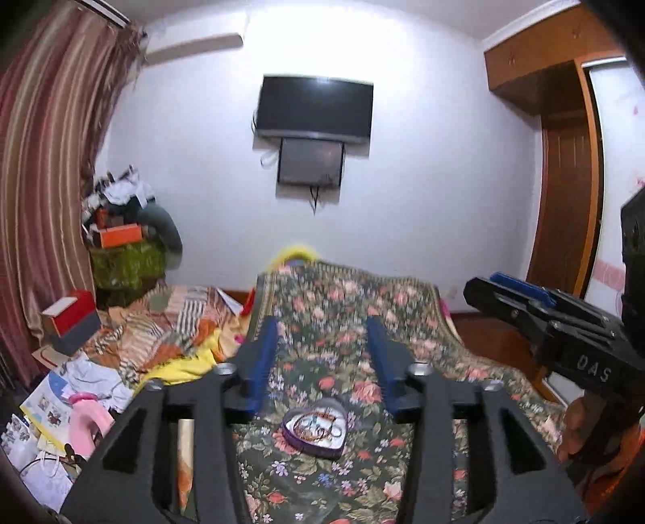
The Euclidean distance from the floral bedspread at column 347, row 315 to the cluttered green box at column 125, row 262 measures 1.31m.
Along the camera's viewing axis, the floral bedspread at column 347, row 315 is 0.79m out.
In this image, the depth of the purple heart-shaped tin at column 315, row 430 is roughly 0.30m.
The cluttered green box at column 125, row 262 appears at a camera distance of 1.13m.
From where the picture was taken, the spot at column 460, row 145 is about 1.51m away.
